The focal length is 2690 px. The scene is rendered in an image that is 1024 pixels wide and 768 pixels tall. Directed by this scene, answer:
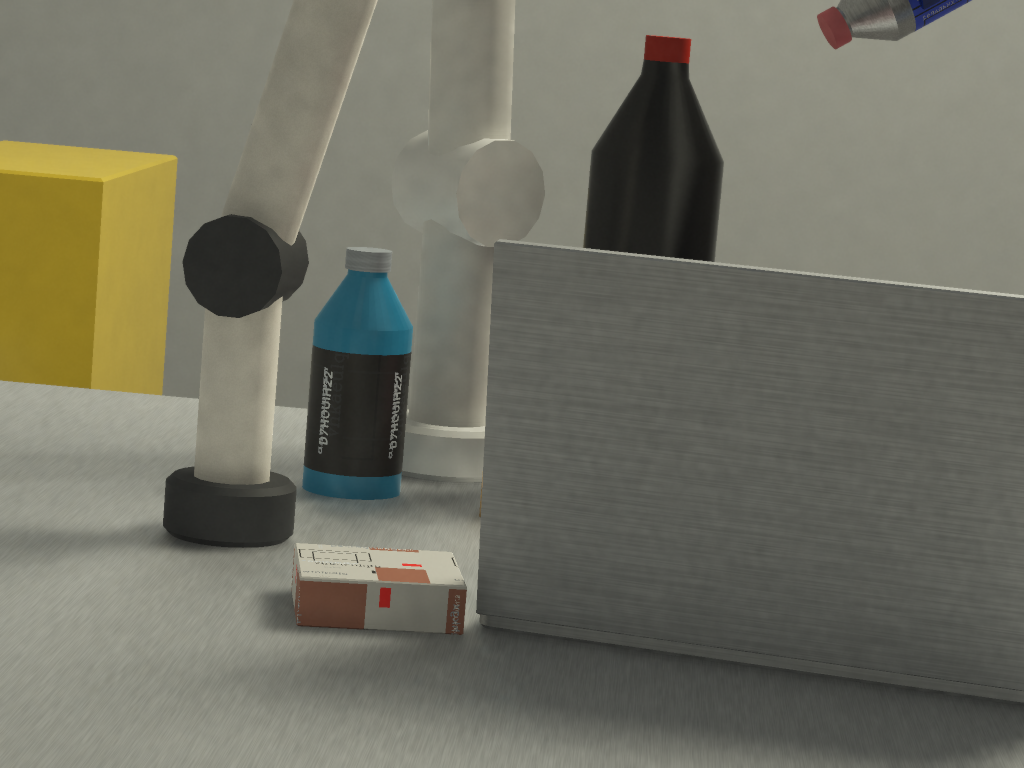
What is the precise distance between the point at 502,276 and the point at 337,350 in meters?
0.380

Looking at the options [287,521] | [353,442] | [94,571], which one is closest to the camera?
[94,571]

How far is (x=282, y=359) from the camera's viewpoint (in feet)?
16.909

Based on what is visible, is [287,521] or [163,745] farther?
[287,521]

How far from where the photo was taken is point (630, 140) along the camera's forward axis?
174.6 cm

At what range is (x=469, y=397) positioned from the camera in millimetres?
1843

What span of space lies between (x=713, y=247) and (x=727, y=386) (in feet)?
1.419

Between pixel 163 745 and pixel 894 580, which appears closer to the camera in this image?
pixel 163 745

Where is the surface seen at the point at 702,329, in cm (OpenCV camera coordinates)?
(9.5, -2.7, 134.8)

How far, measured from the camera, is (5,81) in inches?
201.73

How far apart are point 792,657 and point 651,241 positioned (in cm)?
43.6

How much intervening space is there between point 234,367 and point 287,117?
149mm

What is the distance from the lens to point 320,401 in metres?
1.742

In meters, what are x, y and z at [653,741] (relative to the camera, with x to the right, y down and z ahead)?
(0.065, 0.164, 1.235)

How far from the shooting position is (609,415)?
4.501 feet

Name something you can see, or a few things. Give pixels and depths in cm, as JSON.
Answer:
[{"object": "bottle", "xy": [359, 385], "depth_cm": 173.1}, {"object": "box", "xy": [378, 589], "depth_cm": 139.5}]

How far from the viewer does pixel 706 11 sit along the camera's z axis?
499.5 cm

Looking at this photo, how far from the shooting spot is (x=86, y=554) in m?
1.519
